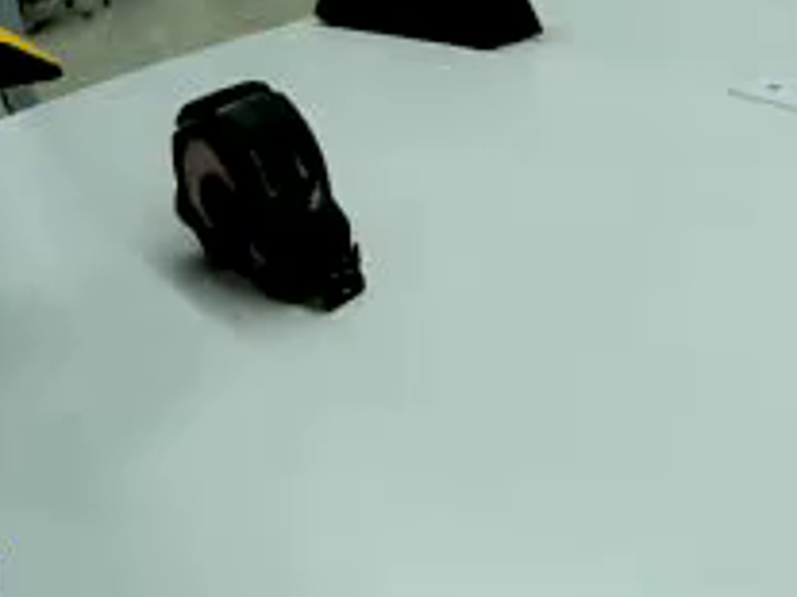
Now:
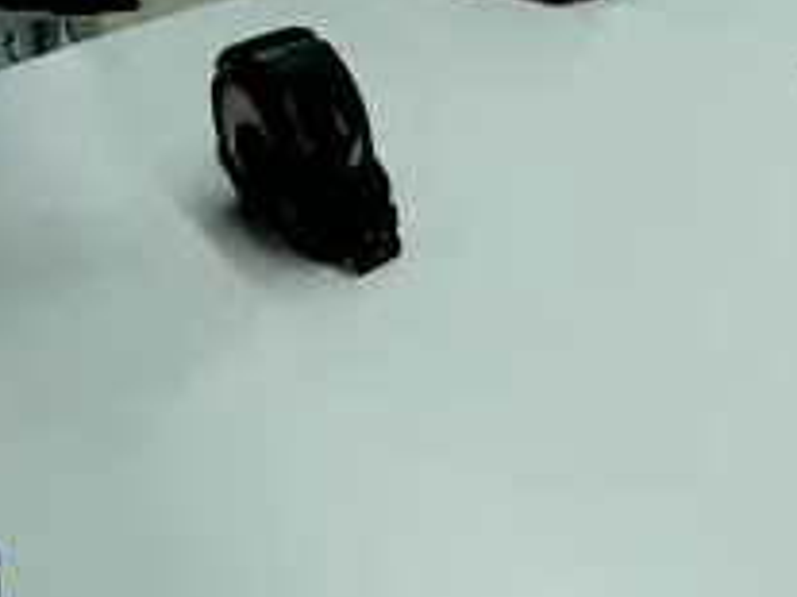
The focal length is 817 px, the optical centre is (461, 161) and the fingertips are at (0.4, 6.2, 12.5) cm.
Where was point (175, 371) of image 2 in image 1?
[157, 413]
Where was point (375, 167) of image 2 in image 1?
[335, 210]
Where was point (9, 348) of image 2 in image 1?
out of view
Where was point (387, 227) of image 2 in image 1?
[350, 266]
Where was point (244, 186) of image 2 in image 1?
[207, 236]
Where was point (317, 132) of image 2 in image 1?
[280, 179]
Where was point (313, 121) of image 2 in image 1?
[276, 169]
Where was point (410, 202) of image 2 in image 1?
[368, 242]
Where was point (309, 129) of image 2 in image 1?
[273, 176]
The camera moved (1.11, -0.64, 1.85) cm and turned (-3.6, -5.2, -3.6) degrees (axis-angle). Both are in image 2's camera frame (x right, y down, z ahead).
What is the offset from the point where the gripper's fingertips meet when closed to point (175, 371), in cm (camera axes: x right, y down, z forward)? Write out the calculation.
Match in image 1: (157, 413)
Lens distortion: too large to triangulate
Depth by eye ≈ 27.8 cm
Right of the camera ≈ -10.4 cm
Down from the camera ≈ 7.6 cm
From the fingertips = (right, down, depth) - fingertips = (-10.4, 7.6, 27.8) - (0.4, 6.2, 12.5) = (-10.8, 1.4, 15.3) cm
Between the fingers? no
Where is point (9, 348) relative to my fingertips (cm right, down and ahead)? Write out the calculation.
Match in image 1: out of view, so can't triangulate
Depth by eye ≈ 28.8 cm
Right of the camera ≈ -18.2 cm
Down from the camera ≈ 7.5 cm
From the fingertips = (right, down, depth) - fingertips = (-18.2, 7.5, 28.8) - (0.4, 6.2, 12.5) = (-18.6, 1.3, 16.3) cm
Between the fingers? no
